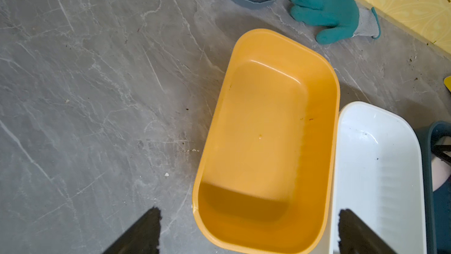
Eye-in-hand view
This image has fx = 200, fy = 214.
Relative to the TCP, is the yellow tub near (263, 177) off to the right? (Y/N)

Y.

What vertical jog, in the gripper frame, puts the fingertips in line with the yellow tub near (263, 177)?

12.9 centimetres down.

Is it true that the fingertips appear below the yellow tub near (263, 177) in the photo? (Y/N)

Y.

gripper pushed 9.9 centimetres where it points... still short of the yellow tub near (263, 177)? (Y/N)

Y.

